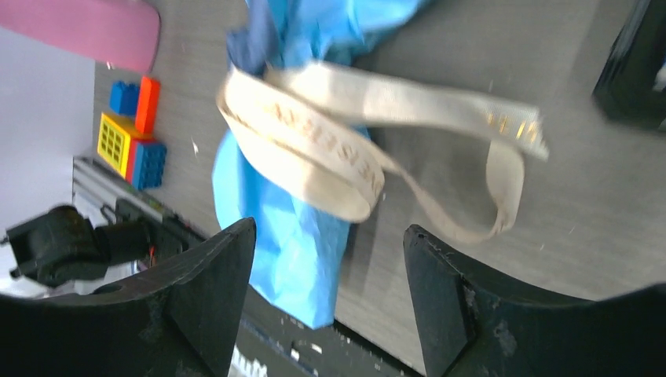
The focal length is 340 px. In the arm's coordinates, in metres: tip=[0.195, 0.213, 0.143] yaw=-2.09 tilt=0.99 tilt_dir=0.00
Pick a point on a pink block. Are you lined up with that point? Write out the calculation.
Pink block: pixel (104, 29)
Where the gripper would land, going straight down: (439, 202)
Gap right in the image ≈ -0.395 m
Gap up in the image ≈ 0.195 m
Image right, in the arm's axes = (cos(yaw), sin(yaw)) = (cos(-2.09), sin(-2.09)) = (-0.496, -0.868)
Image up, in the arm's axes = (-sin(yaw), cos(yaw)) = (0.868, -0.496)
Move = gap right × image right + gap up × image up = -0.395 × (-0.496, -0.868) + 0.195 × (0.868, -0.496) = (0.365, 0.246) m
New position = tip + move = (0.195, 0.213) + (0.365, 0.246) = (0.560, 0.459) m
Distance to move = √(0.365² + 0.246²) = 0.440 m
Lined up (within 0.02 m)? 0.440 ≥ 0.02, so no
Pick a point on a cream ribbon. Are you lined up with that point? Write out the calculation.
Cream ribbon: pixel (290, 111)
Where the gripper would land, going straight down: (439, 202)
Gap right in the image ≈ -0.053 m
Gap up in the image ≈ 0.058 m
Image right, in the arm's axes = (cos(yaw), sin(yaw)) = (cos(-2.09), sin(-2.09)) = (-0.496, -0.868)
Image up, in the arm's axes = (-sin(yaw), cos(yaw)) = (0.868, -0.496)
Move = gap right × image right + gap up × image up = -0.053 × (-0.496, -0.868) + 0.058 × (0.868, -0.496) = (0.077, 0.017) m
New position = tip + move = (0.195, 0.213) + (0.077, 0.017) = (0.272, 0.230) m
Distance to move = √(0.077² + 0.017²) = 0.079 m
Lined up (within 0.02 m)? 0.079 ≥ 0.02, so no
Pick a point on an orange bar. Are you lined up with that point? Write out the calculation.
Orange bar: pixel (148, 92)
Where the gripper would land, going straight down: (439, 202)
Gap right in the image ≈ -0.398 m
Gap up in the image ≈ 0.127 m
Image right, in the arm's axes = (cos(yaw), sin(yaw)) = (cos(-2.09), sin(-2.09)) = (-0.496, -0.868)
Image up, in the arm's axes = (-sin(yaw), cos(yaw)) = (0.868, -0.496)
Move = gap right × image right + gap up × image up = -0.398 × (-0.496, -0.868) + 0.127 × (0.868, -0.496) = (0.308, 0.282) m
New position = tip + move = (0.195, 0.213) + (0.308, 0.282) = (0.503, 0.495) m
Distance to move = √(0.308² + 0.282²) = 0.418 m
Lined up (within 0.02 m)? 0.418 ≥ 0.02, so no
